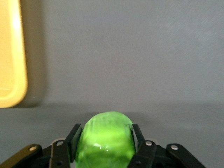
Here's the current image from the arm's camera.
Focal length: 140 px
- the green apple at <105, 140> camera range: 12.3 cm
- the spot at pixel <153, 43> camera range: 20.3 cm
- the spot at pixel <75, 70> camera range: 21.0 cm
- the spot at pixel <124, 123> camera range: 14.4 cm
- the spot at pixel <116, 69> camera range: 20.9 cm
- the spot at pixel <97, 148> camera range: 12.0 cm
